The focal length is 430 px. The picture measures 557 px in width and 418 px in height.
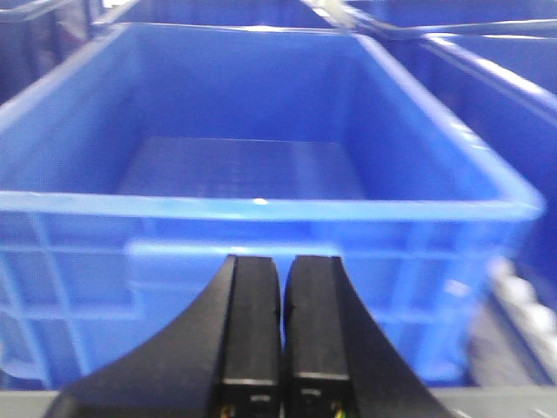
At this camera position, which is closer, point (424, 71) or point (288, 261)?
point (288, 261)

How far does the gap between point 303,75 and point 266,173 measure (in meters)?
0.15

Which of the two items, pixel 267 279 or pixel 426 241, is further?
pixel 426 241

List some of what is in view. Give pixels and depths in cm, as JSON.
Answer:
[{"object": "empty dark-blue crate", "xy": [261, 210], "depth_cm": 21.6}]

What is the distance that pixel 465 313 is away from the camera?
27.0cm

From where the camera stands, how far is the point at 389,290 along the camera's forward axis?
0.26m

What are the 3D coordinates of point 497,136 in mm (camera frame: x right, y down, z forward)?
(234, -54, 444)

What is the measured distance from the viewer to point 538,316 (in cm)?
36.6

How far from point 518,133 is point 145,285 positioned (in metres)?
0.36

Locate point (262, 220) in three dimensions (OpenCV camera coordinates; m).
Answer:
(-0.003, 0.016, 0.214)

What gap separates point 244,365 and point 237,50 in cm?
54.2

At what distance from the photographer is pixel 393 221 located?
0.751ft

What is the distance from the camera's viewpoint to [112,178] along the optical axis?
1.618ft

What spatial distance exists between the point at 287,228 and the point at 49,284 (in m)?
0.14

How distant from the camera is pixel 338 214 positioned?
218 millimetres

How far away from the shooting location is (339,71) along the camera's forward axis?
0.59 metres

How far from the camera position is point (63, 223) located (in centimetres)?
22.1

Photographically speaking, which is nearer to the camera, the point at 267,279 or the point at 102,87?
the point at 267,279
